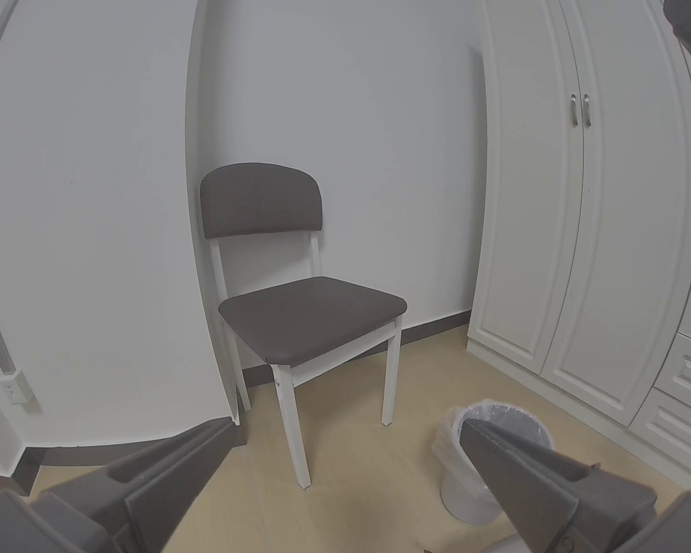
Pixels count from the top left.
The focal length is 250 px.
is the surface at (491,327) further away than 20 inches from cam
Return a boolean.
Answer:
True
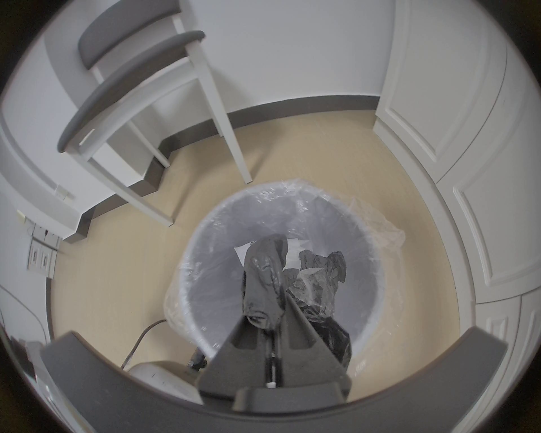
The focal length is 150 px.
is the surface at (370,97) further away than 10 inches from cam
Return a boolean.
Answer:
True
